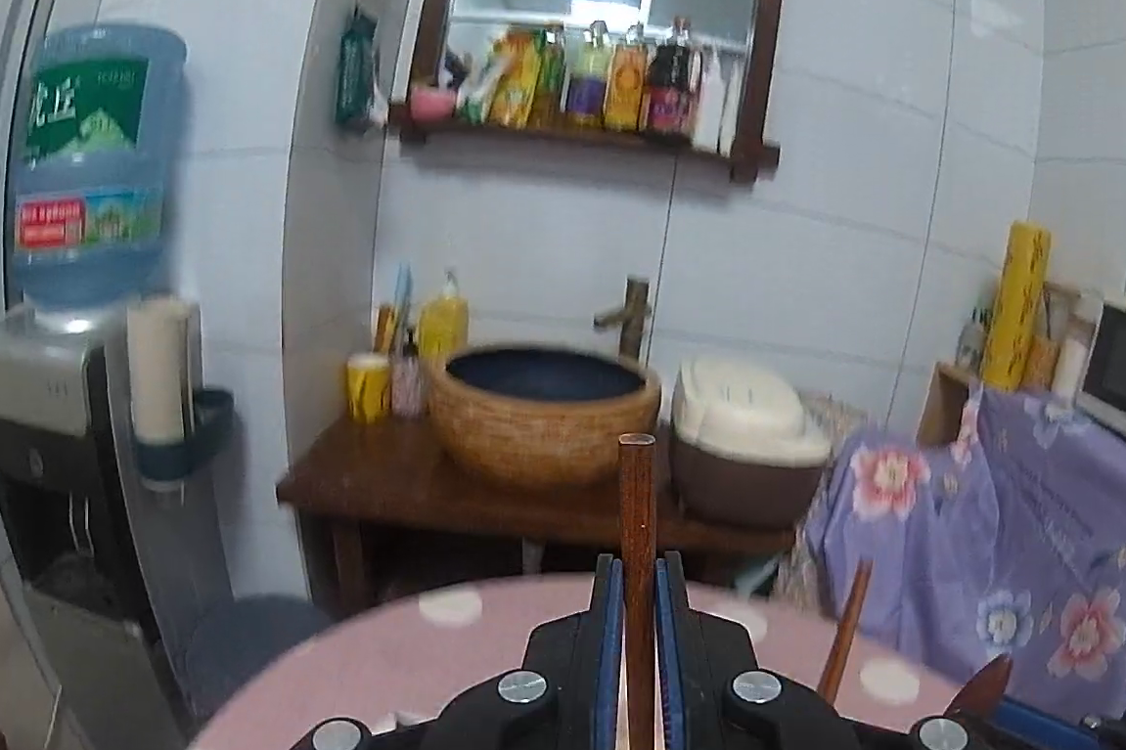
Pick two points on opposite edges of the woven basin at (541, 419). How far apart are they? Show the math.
Real span ≈ 34.8 cm
Opposite edges: (428, 418), (655, 418)
Apparent span = 655 - 428 = 227 px
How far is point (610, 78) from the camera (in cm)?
97.5
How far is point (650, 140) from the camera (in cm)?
100.8
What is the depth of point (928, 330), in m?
1.288
